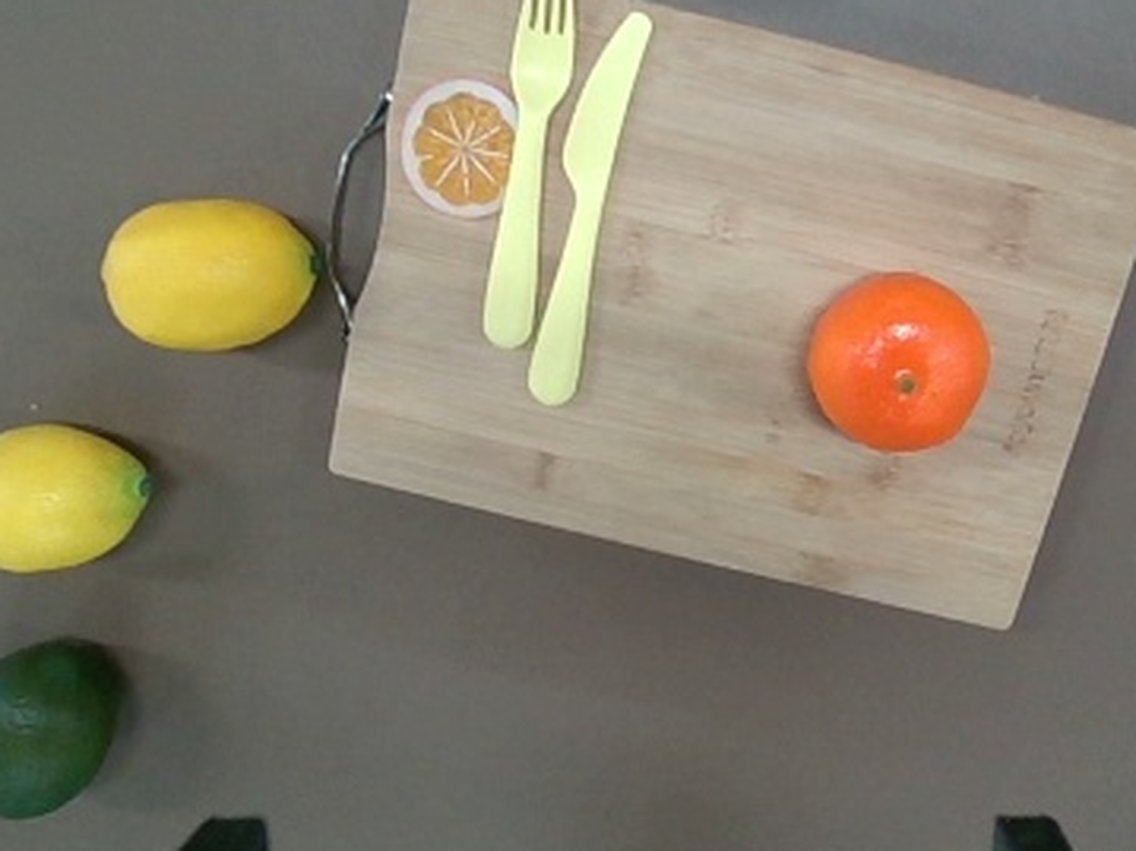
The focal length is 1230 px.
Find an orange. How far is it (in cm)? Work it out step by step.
Location: (897, 352)
Edge pixels: (817, 321), (976, 400)
Apparent span = sqrt((976 - 817)**2 + (400 - 321)**2) = 178 px
Actual span ~ 7.2 cm
Distance from the camera = focal length * actual span / apparent span = 1230 * 7.2 / 178 = 49.8 cm
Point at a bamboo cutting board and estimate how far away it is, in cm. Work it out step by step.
Location: (789, 169)
Edge pixels: (382, 210), (1091, 389)
Apparent span = sqrt((1091 - 382)**2 + (389 - 210)**2) = 731 px
Actual span ~ 32.5 cm
Distance from the camera = focal length * actual span / apparent span = 1230 * 32.5 / 731 = 54.7 cm
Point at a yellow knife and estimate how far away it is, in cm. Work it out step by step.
Location: (609, 96)
Edge pixels: (542, 403), (621, 22)
Apparent span = sqrt((621 - 542)**2 + (403 - 22)**2) = 389 px
Actual span ~ 16.9 cm
Distance from the camera = focal length * actual span / apparent span = 1230 * 16.9 / 389 = 53.4 cm
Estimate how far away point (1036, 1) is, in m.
0.523
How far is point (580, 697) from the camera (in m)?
0.607
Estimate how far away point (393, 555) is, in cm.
58.8
